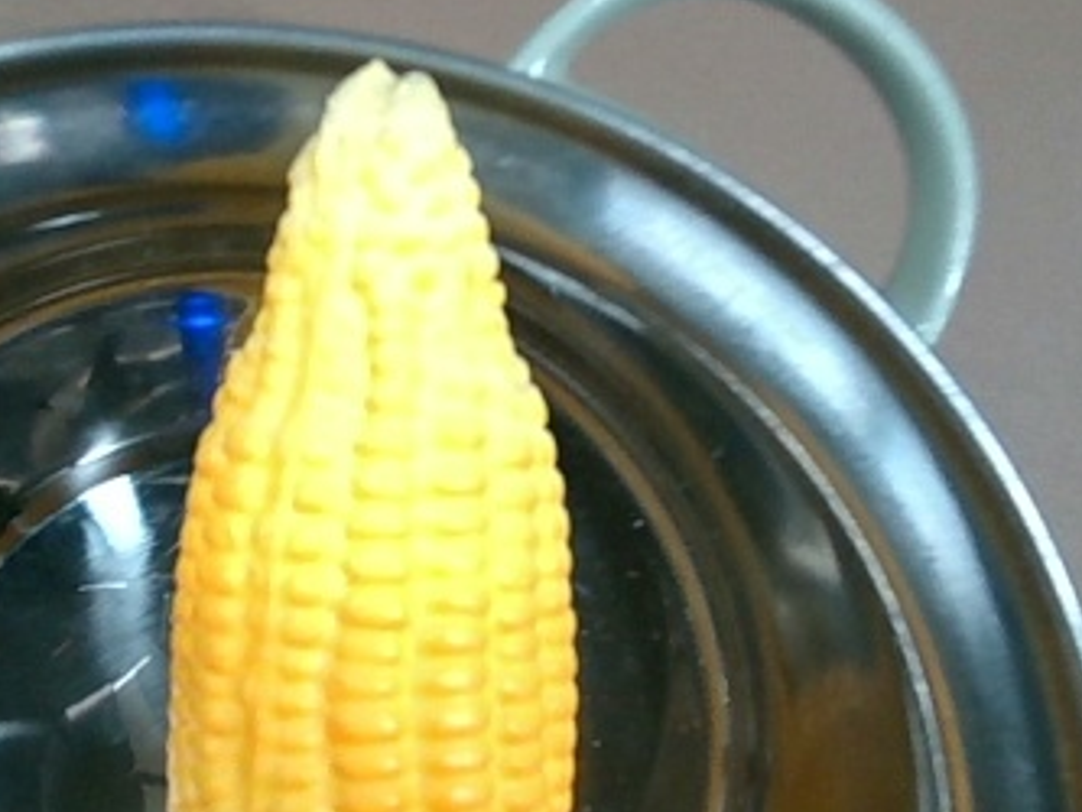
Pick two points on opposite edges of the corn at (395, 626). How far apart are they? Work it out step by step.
Real size ≈ 4.1 cm
Edges: (173, 626), (573, 626)
Size in the image = 573 − 173 = 400 px
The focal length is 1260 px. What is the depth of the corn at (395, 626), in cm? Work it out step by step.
Distance = focal length × real size / size in the image = 1260 × 4.1 / 400 = 12.9 cm
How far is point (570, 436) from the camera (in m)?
0.209
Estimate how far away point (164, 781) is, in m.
0.248
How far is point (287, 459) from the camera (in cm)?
12.3
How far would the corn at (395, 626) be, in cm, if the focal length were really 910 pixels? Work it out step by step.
Distance = focal length × real size / size in the image = 910 × 4.1 / 400 = 9.3 cm
